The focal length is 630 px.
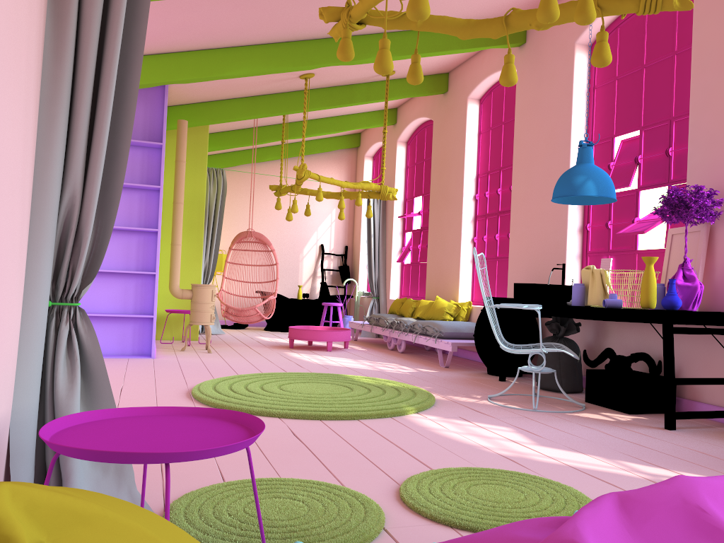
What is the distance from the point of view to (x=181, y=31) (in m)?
5.61

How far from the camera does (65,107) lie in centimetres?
233

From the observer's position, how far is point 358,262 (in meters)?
12.8

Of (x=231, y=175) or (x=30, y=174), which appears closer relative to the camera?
(x=30, y=174)

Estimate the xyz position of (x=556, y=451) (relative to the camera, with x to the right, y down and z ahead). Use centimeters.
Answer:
(109, 97, 353)

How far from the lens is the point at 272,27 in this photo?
598 cm

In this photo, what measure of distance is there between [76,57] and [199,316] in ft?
17.8

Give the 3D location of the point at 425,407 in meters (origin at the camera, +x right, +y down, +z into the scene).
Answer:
(0.46, 0.94, 4.56)

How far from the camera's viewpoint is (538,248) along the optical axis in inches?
274

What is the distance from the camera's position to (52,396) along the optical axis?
228 centimetres

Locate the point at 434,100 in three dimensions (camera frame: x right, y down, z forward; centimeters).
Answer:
(113, -278, 974)

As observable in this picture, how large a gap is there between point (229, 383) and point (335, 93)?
509 cm

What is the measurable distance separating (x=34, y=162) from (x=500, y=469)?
2470 mm

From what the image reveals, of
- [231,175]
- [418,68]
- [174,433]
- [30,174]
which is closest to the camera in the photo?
[174,433]

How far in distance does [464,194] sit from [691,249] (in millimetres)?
4081

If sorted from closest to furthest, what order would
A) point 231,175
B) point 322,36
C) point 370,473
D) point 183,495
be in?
1. point 183,495
2. point 370,473
3. point 322,36
4. point 231,175

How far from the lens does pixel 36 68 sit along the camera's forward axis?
2203mm

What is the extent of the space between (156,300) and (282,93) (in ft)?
11.2

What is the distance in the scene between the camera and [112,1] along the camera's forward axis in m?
2.41

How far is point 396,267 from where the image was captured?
36.6 feet

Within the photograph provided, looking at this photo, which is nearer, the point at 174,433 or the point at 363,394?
the point at 174,433

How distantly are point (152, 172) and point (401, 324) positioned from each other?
375 centimetres
